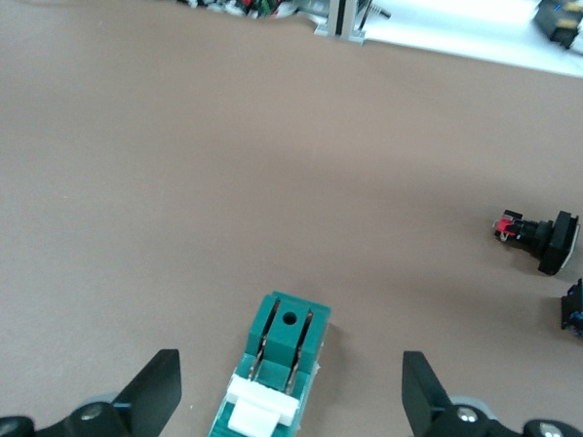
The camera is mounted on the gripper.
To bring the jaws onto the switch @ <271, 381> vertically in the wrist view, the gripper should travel three centimetres down.
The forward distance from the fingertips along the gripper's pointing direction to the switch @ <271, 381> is five centimetres.
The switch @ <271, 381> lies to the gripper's left.
